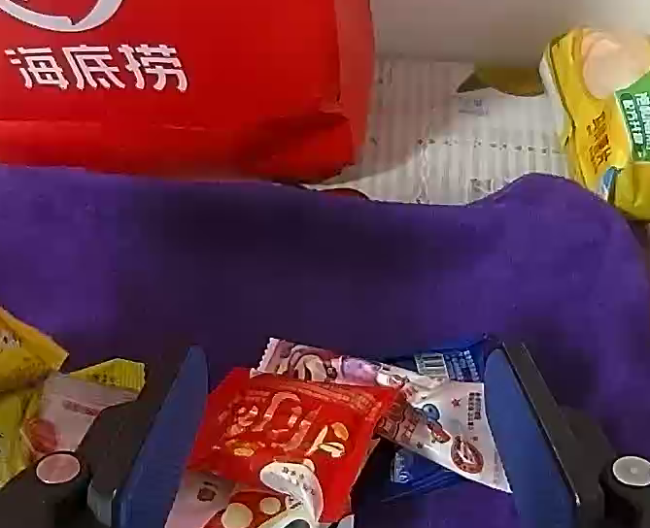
> Tell me if the spot at pixel (5, 354) is farther away than the spot at pixel (341, 166). (Y/N)
N
> Camera-to-spot at pixel (174, 250) range?
27.5 cm
> Which one is more in the foreground, the spot at pixel (591, 147) or the spot at pixel (589, 330)?
the spot at pixel (589, 330)
